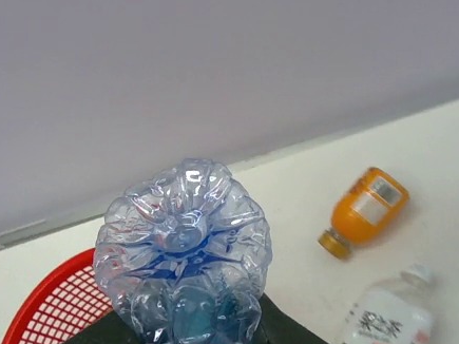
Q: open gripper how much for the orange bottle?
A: About 60 millimetres.
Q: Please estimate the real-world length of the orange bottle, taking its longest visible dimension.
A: About 115 millimetres.
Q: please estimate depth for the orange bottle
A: About 498 millimetres.
